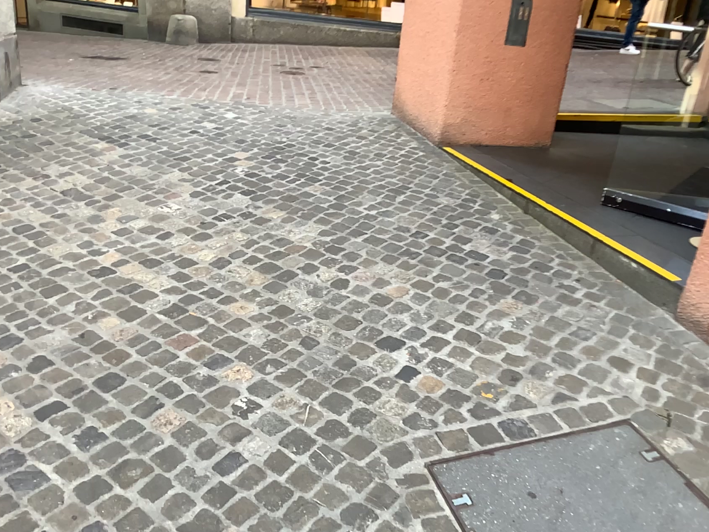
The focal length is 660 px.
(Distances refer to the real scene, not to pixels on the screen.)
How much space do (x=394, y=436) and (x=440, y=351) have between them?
52 centimetres

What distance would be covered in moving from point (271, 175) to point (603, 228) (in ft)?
6.37

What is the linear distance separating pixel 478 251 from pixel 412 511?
1700 millimetres

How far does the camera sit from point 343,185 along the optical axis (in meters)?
3.97

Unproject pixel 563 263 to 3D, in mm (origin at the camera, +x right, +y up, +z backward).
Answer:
(997, 12, -3163)

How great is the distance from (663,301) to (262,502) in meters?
1.98

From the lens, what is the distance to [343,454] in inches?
77.5

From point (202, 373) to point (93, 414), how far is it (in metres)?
0.37

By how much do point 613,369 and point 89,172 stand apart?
10.3 feet

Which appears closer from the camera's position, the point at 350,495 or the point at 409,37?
the point at 350,495

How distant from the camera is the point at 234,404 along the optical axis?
85.0 inches

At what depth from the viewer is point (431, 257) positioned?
3.17m

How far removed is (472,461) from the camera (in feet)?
6.46

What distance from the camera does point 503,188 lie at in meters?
3.96

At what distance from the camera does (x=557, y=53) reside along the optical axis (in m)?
4.67

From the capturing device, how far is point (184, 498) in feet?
5.90

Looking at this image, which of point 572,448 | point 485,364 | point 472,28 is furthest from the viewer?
point 472,28

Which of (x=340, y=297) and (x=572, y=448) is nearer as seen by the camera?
(x=572, y=448)

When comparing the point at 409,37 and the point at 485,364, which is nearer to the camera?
the point at 485,364

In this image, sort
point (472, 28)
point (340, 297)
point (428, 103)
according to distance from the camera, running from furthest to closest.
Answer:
point (428, 103) > point (472, 28) > point (340, 297)

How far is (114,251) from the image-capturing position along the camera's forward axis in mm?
3108

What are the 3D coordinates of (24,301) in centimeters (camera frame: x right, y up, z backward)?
(-133, -14, -269)

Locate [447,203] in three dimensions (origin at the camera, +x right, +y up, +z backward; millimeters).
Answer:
(526, 351, -3764)
